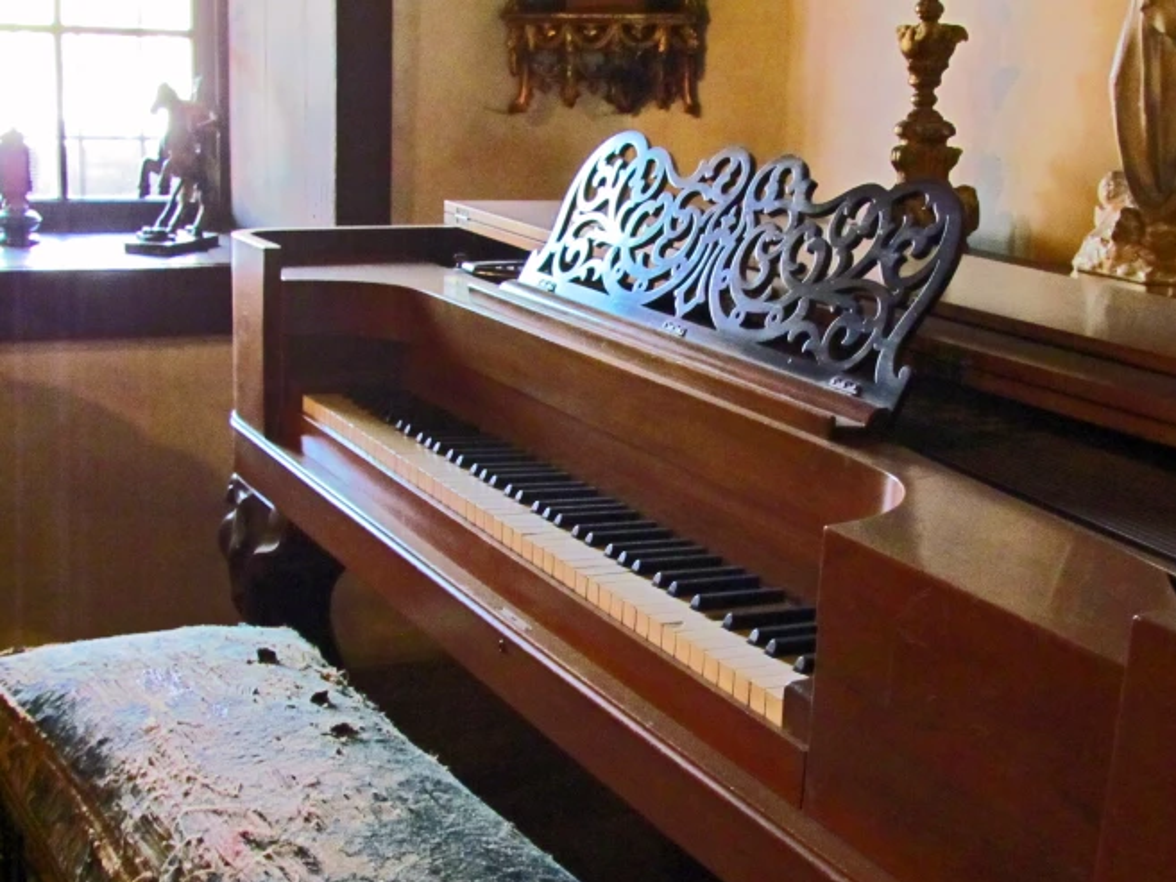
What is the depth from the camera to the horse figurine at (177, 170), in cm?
338.7
